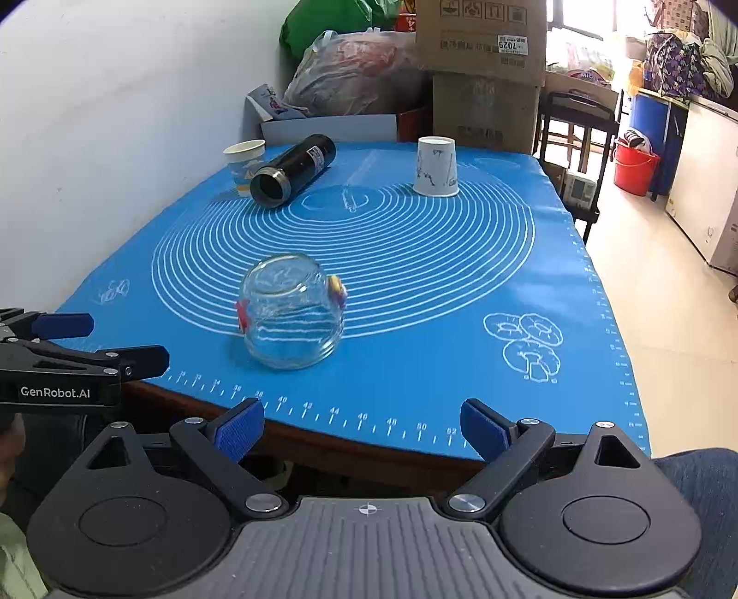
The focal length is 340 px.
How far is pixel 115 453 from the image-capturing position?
69mm

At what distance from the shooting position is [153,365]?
0.550 feet

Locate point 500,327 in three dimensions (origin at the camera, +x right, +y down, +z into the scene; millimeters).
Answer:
(109, 4, 274)

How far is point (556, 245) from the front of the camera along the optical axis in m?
0.36

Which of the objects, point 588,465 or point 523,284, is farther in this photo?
point 523,284

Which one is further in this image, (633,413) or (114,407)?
(633,413)

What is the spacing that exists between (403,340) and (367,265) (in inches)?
4.38

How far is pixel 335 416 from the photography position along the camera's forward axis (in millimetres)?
225

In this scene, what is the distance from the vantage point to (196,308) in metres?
0.32

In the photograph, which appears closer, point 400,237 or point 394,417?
point 394,417

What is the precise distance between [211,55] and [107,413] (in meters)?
0.80

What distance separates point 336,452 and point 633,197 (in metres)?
2.44

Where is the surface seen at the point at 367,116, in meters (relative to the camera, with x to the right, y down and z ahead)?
(-0.004, -0.467, 0.678)

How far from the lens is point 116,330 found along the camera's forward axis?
0.994ft

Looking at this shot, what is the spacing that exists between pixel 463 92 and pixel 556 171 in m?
0.31

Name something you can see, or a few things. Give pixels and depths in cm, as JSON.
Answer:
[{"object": "chair", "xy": [578, 116], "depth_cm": 59.2}, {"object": "red bucket", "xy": [633, 168], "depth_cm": 156.1}]

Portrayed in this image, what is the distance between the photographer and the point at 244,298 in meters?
0.24

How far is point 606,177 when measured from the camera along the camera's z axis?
1811 mm
